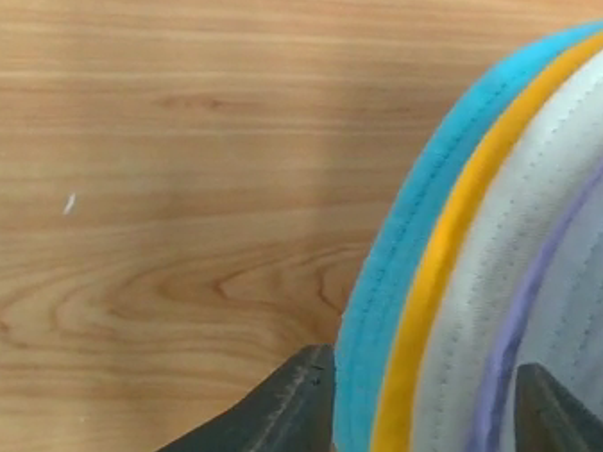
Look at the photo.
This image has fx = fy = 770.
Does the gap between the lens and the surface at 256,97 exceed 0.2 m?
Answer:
Yes.
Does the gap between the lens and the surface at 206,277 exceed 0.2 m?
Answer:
Yes.
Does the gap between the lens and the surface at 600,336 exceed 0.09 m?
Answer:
Yes.
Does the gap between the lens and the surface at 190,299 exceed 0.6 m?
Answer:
No.
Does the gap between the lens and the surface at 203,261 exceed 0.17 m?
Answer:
Yes.
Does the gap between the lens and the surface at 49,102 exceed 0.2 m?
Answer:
Yes.
